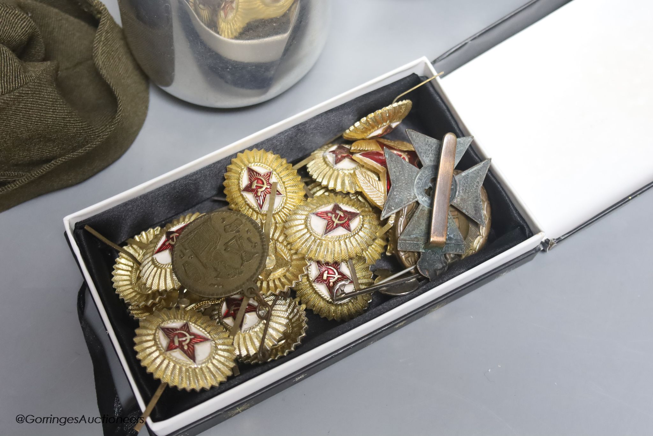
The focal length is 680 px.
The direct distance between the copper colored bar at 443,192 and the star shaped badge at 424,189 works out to 1.0 cm.
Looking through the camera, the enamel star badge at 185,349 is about 22.6 cm away.
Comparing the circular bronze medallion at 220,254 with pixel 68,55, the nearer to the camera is the circular bronze medallion at 220,254.
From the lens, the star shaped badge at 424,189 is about 25.5 cm away.
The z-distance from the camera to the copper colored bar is 24.7 cm.
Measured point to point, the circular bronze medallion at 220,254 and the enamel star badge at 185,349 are 3.3 cm apart.
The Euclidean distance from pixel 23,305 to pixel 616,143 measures 25.5 cm.
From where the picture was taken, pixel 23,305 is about 27.7 cm away.
